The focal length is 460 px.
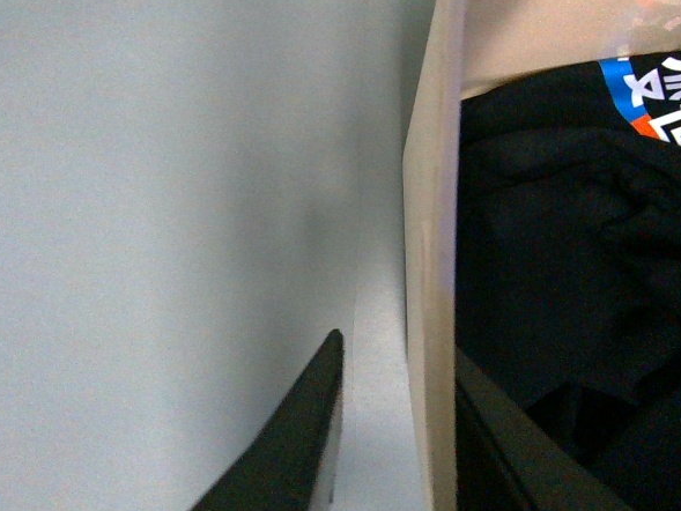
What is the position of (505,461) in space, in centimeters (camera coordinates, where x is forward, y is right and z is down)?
(6.5, 2.3, 2.9)

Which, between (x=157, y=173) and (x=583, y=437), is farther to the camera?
(x=157, y=173)

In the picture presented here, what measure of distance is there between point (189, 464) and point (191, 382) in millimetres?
55

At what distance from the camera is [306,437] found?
0.068 metres

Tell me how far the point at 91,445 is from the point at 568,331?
0.998 ft

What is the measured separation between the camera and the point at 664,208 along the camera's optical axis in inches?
9.08

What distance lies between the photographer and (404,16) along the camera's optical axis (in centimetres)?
26.5

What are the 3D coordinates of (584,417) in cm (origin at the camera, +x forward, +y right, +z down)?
(23.2, 12.3, 8.2)

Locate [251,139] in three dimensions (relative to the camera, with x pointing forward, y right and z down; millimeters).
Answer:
(282, -54, -71)

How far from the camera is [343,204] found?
279 millimetres

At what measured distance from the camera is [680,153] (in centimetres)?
22.8

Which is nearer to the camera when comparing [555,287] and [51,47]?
[555,287]

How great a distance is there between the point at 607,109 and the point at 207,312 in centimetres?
25.4

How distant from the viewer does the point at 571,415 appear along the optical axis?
0.230 meters

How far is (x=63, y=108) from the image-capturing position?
0.961 feet

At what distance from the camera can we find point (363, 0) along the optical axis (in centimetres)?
26.8

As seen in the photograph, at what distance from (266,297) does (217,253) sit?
0.135ft

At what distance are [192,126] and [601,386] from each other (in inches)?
10.69

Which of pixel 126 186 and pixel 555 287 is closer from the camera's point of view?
pixel 555 287

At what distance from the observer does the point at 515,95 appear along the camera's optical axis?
23.8 cm

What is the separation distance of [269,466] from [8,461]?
347mm
